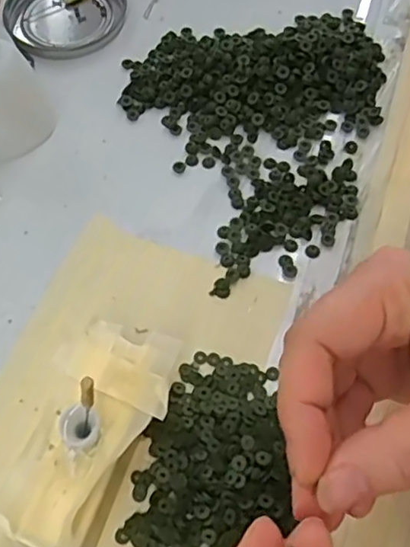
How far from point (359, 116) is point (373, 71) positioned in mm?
33

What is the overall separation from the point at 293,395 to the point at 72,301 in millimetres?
137

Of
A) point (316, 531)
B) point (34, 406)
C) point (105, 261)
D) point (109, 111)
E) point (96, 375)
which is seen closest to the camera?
point (316, 531)

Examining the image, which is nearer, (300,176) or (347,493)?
(347,493)

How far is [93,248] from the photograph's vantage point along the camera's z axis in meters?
0.307

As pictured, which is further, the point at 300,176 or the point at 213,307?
the point at 300,176

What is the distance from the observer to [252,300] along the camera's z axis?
299 millimetres

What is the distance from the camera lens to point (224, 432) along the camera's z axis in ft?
0.879

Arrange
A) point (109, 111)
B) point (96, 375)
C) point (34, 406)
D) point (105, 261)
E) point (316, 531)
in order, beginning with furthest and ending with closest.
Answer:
point (109, 111)
point (105, 261)
point (34, 406)
point (96, 375)
point (316, 531)

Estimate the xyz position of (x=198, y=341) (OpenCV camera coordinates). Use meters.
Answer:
(-0.003, 0.031, 0.290)

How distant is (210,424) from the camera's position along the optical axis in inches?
10.62

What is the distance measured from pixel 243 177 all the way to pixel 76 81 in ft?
0.400

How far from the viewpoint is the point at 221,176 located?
328 millimetres

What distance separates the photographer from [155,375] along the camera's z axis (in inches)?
9.74

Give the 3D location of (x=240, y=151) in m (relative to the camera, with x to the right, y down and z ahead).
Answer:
(0.020, -0.068, 0.334)

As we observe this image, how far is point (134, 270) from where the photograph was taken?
0.996 ft

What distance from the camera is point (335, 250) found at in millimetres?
312

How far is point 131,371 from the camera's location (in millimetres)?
248

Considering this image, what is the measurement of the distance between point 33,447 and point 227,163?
0.581ft

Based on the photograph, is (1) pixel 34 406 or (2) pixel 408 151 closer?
(1) pixel 34 406

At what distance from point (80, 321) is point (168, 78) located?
156 mm

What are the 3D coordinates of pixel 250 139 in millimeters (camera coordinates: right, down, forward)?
(26, -76, 339)

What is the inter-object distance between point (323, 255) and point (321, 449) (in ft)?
0.445
